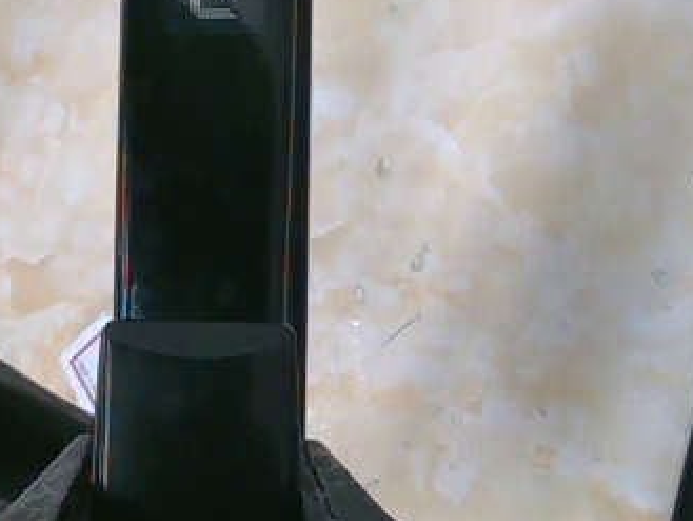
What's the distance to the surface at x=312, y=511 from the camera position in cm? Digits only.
11
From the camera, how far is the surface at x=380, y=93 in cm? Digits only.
35
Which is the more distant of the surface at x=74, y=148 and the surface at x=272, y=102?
surface at x=74, y=148
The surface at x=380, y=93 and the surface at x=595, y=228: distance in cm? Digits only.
10
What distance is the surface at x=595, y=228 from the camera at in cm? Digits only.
31
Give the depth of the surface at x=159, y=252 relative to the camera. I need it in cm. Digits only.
12
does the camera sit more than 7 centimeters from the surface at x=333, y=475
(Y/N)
Y
